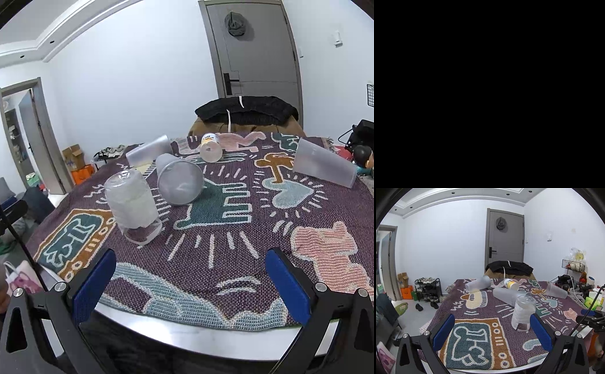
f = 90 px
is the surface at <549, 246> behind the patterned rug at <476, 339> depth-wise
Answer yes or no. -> yes
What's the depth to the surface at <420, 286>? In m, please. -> That's 1.594 m.
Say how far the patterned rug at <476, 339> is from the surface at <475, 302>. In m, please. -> Looks like 0.213 m.
